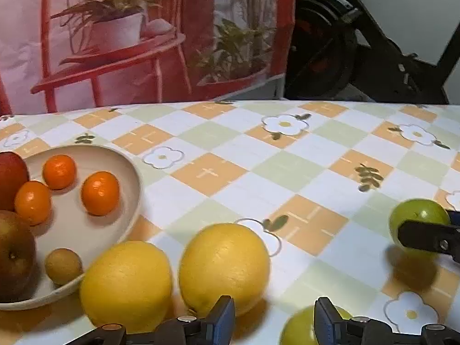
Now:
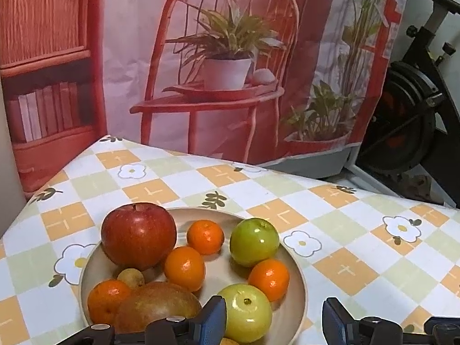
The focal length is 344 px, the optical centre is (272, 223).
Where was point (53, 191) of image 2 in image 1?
out of view
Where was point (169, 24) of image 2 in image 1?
[51, 0]
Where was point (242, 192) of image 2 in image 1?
[112, 127]
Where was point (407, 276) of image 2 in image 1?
[285, 167]
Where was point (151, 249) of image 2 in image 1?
[2, 190]
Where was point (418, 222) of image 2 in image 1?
[306, 116]
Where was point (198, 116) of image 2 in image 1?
[100, 80]
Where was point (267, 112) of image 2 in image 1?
[172, 61]
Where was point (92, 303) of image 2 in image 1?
out of view
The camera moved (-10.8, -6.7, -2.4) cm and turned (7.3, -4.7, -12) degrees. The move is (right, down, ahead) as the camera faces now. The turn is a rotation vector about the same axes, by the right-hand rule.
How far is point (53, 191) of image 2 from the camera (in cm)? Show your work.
Same point in image 1: out of view, so can't triangulate
Depth by eye ≈ 37.1 cm
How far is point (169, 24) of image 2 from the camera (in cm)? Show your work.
Same point in image 1: (51, 0)
Lens distortion: too large to triangulate
Depth by eye ≈ 62.0 cm
